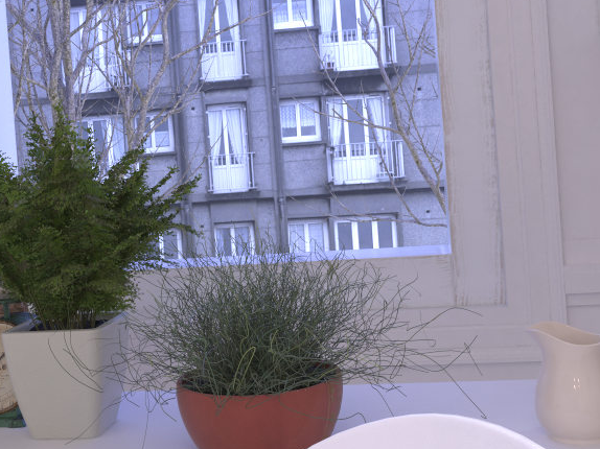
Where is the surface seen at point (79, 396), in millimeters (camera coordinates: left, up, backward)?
(337, -262, -1423)

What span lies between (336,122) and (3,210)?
3990 mm

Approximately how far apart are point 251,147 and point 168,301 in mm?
3349

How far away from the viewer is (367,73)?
521 centimetres

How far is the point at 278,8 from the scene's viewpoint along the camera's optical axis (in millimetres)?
5234

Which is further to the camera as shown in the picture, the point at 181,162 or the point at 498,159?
the point at 181,162

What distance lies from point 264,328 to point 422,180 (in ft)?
13.2

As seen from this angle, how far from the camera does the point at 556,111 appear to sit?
1.86 meters

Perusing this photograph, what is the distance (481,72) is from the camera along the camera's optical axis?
1912 millimetres

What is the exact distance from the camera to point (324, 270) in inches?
78.2

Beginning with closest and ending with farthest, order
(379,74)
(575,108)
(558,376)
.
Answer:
(558,376) < (575,108) < (379,74)

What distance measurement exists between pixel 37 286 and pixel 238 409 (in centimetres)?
39

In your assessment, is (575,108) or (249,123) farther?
(249,123)

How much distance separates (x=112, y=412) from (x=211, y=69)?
13.1 ft

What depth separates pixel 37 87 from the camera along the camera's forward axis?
545 centimetres

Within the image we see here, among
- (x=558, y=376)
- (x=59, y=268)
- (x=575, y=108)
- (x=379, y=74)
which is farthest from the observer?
(x=379, y=74)

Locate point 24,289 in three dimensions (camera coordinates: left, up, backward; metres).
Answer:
(0.43, -0.10, -1.44)

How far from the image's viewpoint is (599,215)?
73.8 inches

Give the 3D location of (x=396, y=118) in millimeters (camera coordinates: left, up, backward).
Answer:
(-362, 399, -3476)

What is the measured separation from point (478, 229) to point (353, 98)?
11.0 feet

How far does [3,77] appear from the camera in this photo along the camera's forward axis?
218 centimetres

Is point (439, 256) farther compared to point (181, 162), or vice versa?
point (181, 162)

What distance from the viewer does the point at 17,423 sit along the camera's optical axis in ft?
5.04
